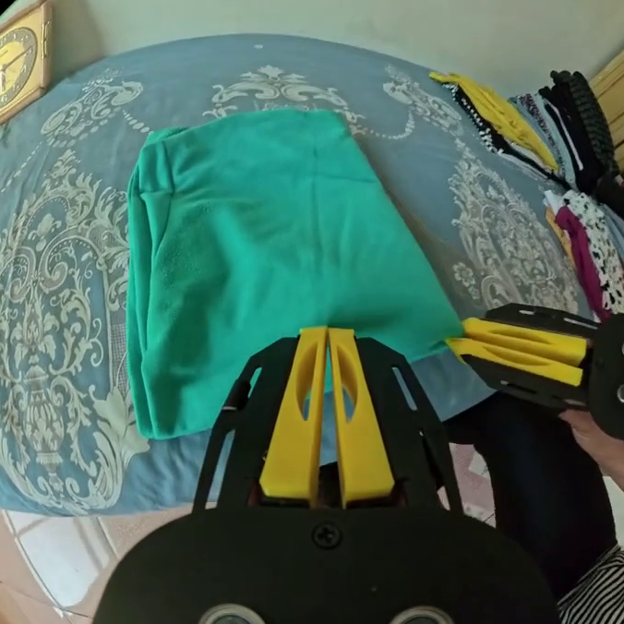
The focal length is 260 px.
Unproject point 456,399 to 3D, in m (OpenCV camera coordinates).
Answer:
(0.169, 0.099, 0.261)

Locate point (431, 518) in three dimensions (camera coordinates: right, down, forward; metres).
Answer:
(0.027, 0.047, 0.043)

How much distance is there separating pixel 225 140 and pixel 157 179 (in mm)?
94

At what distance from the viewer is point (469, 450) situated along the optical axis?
2.689 ft

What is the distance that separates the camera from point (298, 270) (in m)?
0.22

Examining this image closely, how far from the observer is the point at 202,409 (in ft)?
0.62

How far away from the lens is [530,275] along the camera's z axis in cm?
36.9

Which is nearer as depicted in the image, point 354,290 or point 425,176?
point 354,290

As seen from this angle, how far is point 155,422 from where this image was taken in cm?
17.3

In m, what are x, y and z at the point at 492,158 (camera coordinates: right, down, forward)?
(0.441, -0.400, 0.490)

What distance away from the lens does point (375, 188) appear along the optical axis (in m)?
0.29

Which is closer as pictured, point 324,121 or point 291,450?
point 291,450

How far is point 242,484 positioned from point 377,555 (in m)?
0.04

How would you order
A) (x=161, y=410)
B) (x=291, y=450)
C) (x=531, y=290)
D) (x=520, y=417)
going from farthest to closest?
(x=531, y=290), (x=520, y=417), (x=161, y=410), (x=291, y=450)

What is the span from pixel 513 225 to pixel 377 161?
0.31 metres

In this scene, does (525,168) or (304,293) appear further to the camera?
(525,168)

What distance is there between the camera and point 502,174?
471 mm

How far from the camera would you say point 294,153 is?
292 millimetres

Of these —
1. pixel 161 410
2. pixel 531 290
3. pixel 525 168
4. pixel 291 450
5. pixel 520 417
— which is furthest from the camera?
pixel 525 168

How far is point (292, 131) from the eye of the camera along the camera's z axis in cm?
29.5

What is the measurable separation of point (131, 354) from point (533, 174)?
1.01 meters

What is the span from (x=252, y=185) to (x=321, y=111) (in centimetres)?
17.1

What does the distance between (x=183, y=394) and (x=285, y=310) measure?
0.362ft
